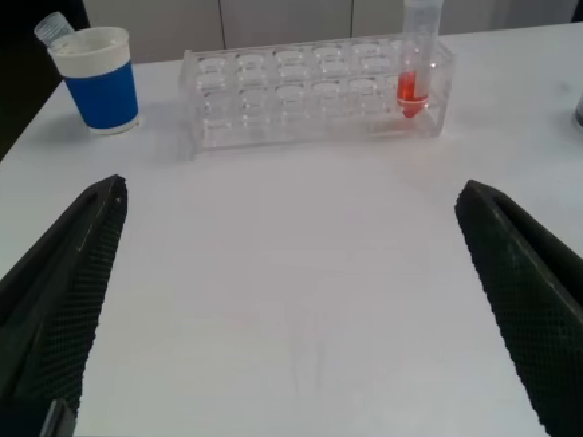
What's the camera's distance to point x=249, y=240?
32.5 centimetres
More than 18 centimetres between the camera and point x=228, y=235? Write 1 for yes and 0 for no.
1
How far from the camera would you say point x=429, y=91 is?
39.5 centimetres
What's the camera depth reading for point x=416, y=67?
38.5 centimetres
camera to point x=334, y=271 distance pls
30.0 centimetres
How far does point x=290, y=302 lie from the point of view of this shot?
28.1 centimetres
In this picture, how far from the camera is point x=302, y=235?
32.7 centimetres
